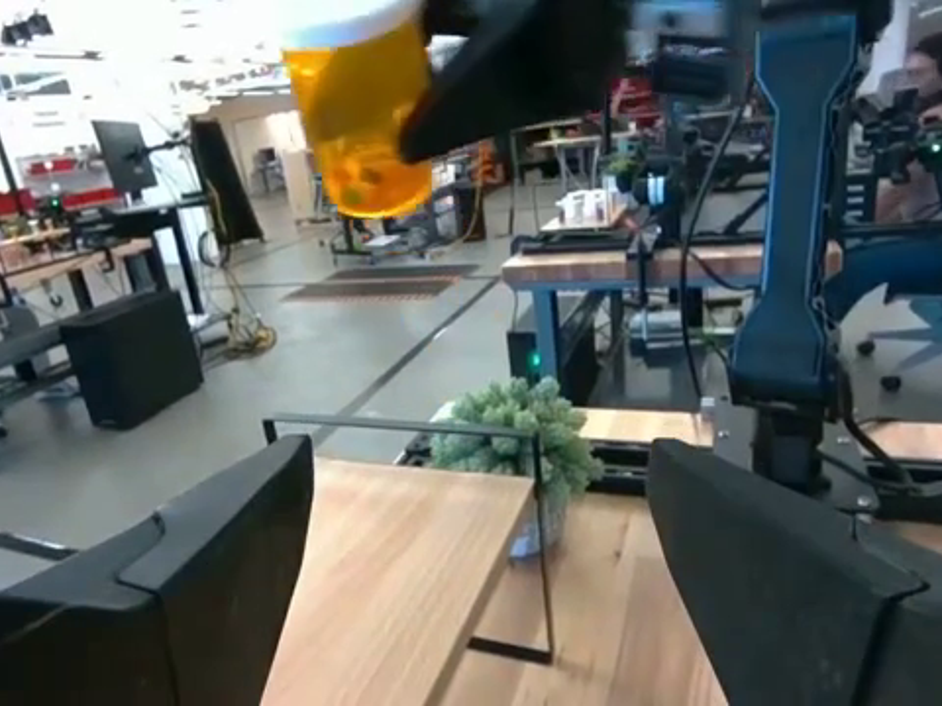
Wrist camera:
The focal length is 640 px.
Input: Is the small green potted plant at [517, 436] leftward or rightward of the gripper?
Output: Right
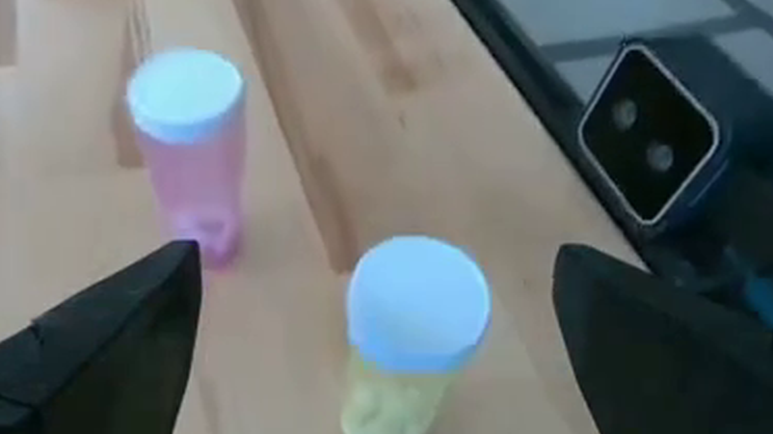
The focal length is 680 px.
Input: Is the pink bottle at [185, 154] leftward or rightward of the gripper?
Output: Left
